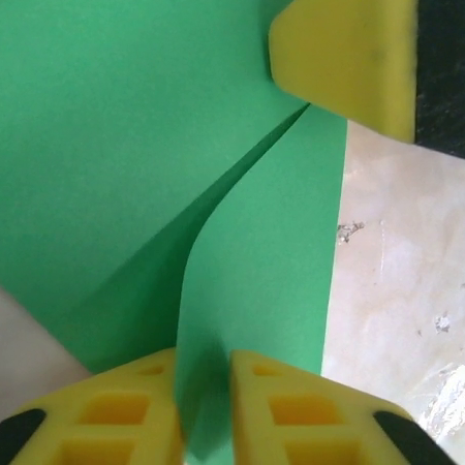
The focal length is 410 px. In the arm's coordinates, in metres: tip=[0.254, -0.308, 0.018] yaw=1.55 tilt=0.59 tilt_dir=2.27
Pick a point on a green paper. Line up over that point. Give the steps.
Green paper: at (259, 262)
Where the gripper would land: (209, 368)
Gap right in the picture: about 0.014 m
Gap up in the picture: about 0.023 m
Picture right, in the arm's axes = (cos(yaw), sin(yaw)) = (cos(1.55), sin(1.55)) = (0.021, 1.000)
Picture up, in the arm's axes = (-sin(yaw), cos(yaw)) = (-1.000, 0.021)
Move = gap right * picture right + gap up * picture up = 0.014 * (0.021, 1.000) + 0.023 * (-1.000, 0.021) = (-0.023, 0.014) m
New position = tip + move = (0.254, -0.308) + (-0.023, 0.014) = (0.231, -0.294) m
Distance to move = sqrt((-0.023)^2 + 0.014^2) = 0.027 m
Lined up already (within 0.02 m)? 0.027 >= 0.02, so no
